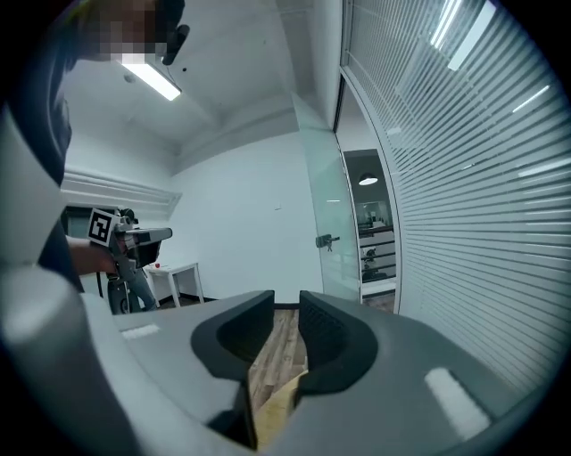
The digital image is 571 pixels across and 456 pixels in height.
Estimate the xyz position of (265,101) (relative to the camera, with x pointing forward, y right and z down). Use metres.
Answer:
(1.891, -0.401, -2.226)

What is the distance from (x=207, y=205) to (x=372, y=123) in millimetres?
2299

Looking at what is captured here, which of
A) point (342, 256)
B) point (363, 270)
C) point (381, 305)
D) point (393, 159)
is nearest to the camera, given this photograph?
point (393, 159)

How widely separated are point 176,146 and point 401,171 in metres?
3.765

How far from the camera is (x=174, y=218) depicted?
215.0 centimetres

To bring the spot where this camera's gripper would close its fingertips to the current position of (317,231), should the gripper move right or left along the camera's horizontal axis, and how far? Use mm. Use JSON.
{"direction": "right", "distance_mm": 198}

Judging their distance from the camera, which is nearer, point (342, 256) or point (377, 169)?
point (342, 256)

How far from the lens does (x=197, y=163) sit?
6.917 feet

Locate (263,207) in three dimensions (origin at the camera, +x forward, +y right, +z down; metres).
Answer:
(1.801, -0.328, -0.231)

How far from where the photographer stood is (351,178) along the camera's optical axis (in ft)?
7.318

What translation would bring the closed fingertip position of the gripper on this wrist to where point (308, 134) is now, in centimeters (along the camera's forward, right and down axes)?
(83.1, 16.7, -76.2)

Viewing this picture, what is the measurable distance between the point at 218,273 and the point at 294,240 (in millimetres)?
1336

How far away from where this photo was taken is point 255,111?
1938 millimetres

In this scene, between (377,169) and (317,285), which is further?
(377,169)

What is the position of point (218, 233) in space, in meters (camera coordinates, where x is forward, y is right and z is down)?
(1.931, -1.070, 0.137)

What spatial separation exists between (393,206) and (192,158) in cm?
314.5

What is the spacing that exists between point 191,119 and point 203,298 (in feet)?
10.787

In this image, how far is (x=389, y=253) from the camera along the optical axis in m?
1.717

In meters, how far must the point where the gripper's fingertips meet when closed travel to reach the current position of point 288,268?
1.694

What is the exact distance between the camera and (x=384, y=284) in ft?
5.485

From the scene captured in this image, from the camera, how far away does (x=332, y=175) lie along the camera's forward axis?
117.6 cm

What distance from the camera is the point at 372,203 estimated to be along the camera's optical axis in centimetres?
226.5

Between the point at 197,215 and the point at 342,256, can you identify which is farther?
the point at 197,215

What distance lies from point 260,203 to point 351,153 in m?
1.531

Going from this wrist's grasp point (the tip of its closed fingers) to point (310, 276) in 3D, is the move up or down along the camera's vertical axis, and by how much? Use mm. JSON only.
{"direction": "down", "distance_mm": 616}

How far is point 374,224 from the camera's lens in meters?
2.231

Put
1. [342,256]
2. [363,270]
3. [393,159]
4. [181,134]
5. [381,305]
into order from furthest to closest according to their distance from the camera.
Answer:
[181,134] → [363,270] → [381,305] → [342,256] → [393,159]
